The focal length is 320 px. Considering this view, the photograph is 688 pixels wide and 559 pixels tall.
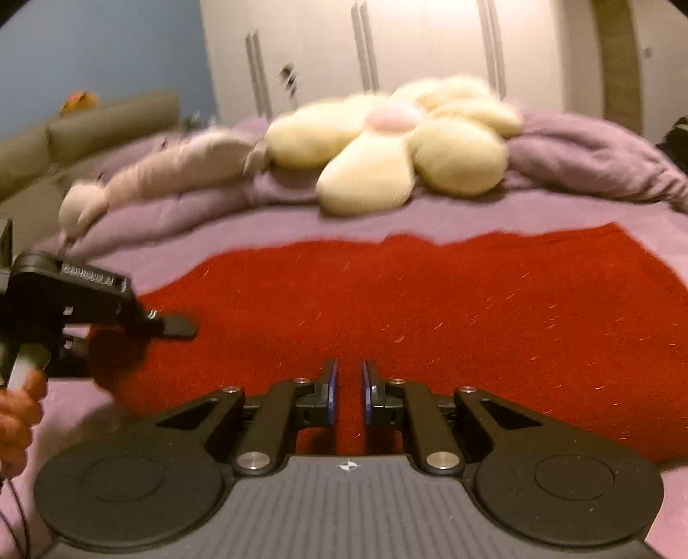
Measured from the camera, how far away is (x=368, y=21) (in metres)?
1.515

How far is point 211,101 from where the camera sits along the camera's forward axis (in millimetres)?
2061

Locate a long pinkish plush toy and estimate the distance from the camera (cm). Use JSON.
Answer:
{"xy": [171, 172], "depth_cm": 61.3}

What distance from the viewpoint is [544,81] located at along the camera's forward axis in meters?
1.400

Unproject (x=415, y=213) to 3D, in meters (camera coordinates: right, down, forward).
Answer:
(0.105, -0.122, 0.486)

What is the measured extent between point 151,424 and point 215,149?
0.640 m

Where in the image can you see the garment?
[431,310]

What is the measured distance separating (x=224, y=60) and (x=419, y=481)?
108.90 inches

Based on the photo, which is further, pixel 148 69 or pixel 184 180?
pixel 148 69

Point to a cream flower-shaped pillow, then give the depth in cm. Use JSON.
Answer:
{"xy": [409, 146], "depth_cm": 54.1}

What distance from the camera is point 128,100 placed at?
118.6cm

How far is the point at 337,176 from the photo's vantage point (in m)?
0.519

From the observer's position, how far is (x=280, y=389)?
0.307ft

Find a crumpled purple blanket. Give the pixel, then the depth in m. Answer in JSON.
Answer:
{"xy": [580, 151], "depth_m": 0.451}

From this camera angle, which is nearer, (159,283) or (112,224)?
(159,283)

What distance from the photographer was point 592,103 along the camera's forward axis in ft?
6.648

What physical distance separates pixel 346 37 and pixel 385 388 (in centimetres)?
226.5

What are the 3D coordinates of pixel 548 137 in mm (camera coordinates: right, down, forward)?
(403, -310, 500)

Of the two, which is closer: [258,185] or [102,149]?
[258,185]

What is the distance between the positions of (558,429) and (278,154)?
62.4cm

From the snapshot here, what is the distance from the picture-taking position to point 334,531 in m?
0.040
